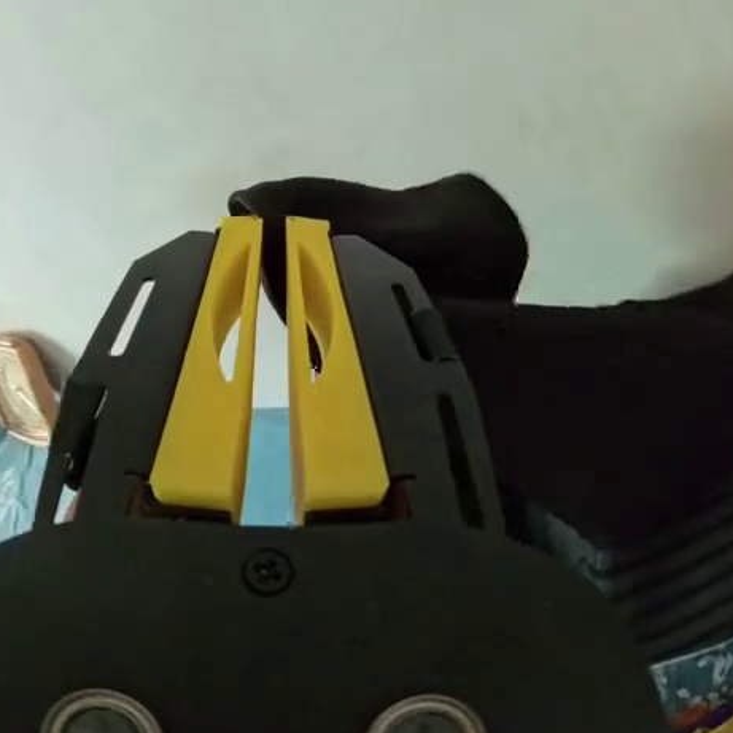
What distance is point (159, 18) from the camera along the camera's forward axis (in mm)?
411

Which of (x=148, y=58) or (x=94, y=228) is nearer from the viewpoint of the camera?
(x=148, y=58)

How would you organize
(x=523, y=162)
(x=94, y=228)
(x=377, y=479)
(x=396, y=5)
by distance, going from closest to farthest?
(x=377, y=479) → (x=396, y=5) → (x=523, y=162) → (x=94, y=228)

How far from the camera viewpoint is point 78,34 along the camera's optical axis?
1.380 feet

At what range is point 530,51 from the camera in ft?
1.394

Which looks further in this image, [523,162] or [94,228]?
[94,228]

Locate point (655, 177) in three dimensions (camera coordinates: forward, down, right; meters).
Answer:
(0.514, -0.219, 0.408)

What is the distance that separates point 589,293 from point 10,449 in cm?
152.0

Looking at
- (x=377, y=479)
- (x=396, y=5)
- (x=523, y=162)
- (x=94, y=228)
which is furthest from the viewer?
(x=94, y=228)

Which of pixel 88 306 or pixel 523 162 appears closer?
pixel 523 162

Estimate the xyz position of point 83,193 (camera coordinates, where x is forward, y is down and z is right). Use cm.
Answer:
(62.9, -28.2, -49.4)

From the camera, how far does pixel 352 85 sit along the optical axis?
0.475 metres

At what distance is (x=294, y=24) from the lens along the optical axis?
0.420 metres

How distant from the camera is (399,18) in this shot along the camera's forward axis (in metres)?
0.409

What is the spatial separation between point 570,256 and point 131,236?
0.726 m

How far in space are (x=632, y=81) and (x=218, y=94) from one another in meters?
0.548

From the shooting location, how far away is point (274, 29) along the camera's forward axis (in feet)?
1.394

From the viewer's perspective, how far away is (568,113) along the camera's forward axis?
47.3 centimetres

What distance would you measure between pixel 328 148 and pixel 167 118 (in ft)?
0.801

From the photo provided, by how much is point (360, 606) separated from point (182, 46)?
63.2cm

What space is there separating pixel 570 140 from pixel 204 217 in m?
0.549

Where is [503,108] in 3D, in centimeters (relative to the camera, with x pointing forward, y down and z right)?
(48.0, -30.0, 18.3)

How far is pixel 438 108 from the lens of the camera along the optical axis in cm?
48.9
